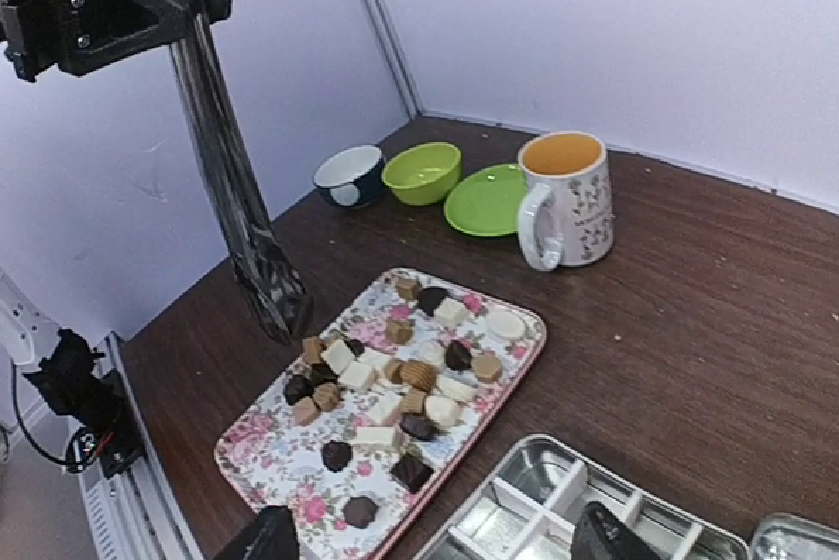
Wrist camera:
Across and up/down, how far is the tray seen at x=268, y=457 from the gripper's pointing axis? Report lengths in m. Left by 0.154 metres, down by 0.246 metres.
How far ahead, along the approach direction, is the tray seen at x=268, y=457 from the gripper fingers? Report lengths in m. 0.256 metres.
